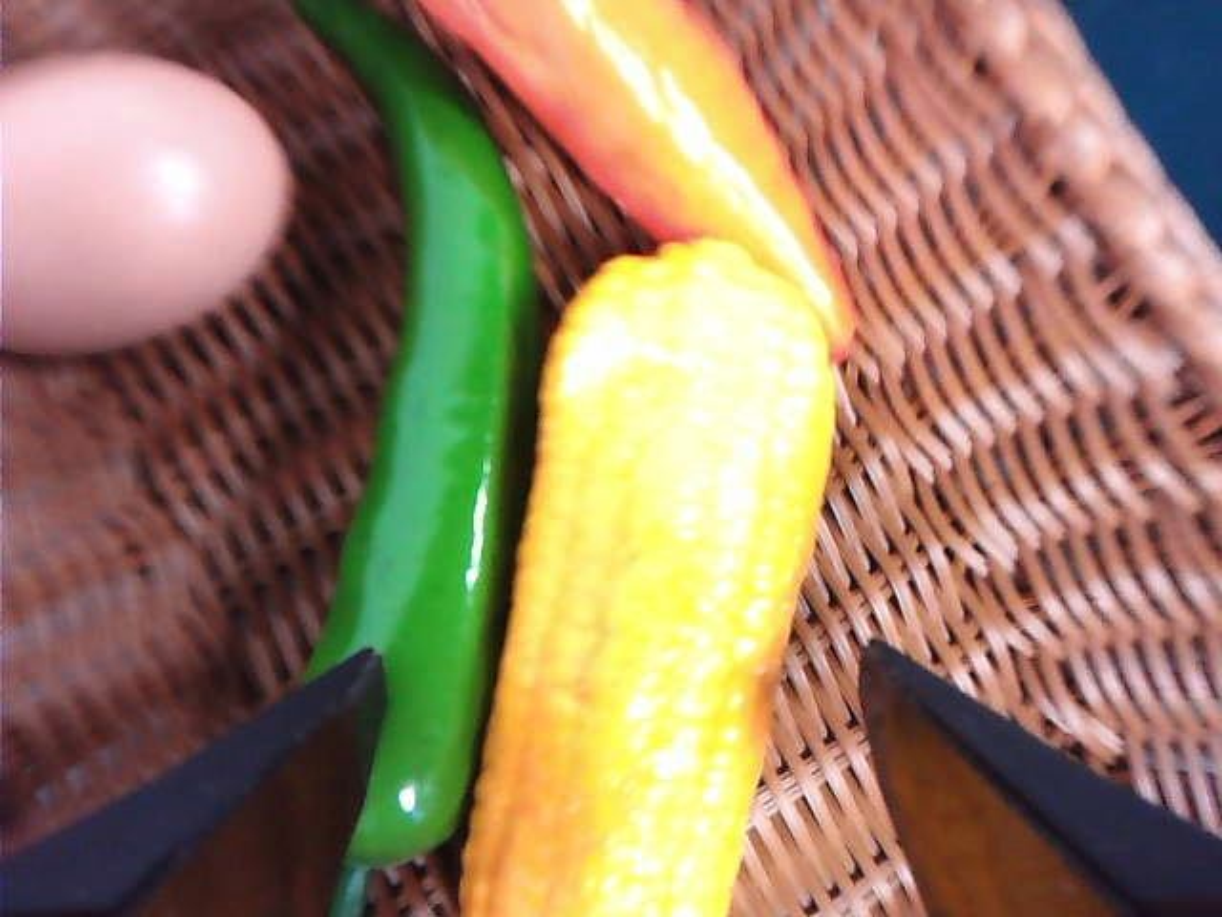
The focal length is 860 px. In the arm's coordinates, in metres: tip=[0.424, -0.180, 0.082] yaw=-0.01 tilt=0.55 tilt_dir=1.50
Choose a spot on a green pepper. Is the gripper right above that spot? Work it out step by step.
Green pepper: pixel (449, 478)
Where the gripper would land: (632, 667)
Offset right in the image ≈ -0.028 m
Offset up in the image ≈ 0.029 m
Image right, in the arm's axes = (cos(yaw), sin(yaw)) = (cos(-0.01), sin(-0.01)) = (1.000, -0.010)
Image up, in the arm's axes = (-sin(yaw), cos(yaw)) = (0.010, 1.000)
Move = offset right × image right + offset up × image up = -0.028 × (1.000, -0.010) + 0.029 × (0.010, 1.000) = (-0.028, 0.029) m
Goal = tip + move = (0.424, -0.180) + (-0.028, 0.029) = (0.396, -0.151) m
Length of the move = √((-0.028)² + 0.029²) = 0.040 m
Lined up (within 0.02 m)? 0.040 ≥ 0.02, so no
